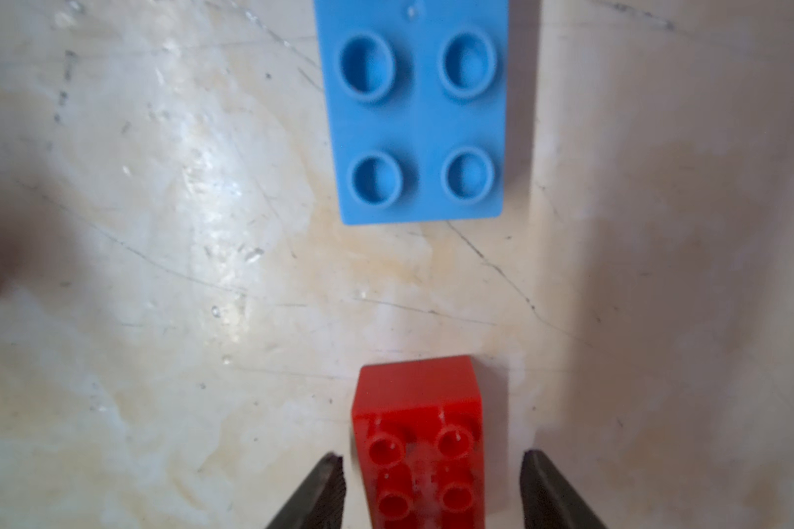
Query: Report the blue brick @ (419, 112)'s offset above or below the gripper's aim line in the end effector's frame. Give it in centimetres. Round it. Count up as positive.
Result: 9
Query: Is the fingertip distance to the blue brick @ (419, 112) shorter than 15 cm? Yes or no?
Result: yes
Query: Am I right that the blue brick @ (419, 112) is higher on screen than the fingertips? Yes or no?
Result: yes
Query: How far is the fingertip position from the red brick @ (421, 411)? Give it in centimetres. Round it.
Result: 3
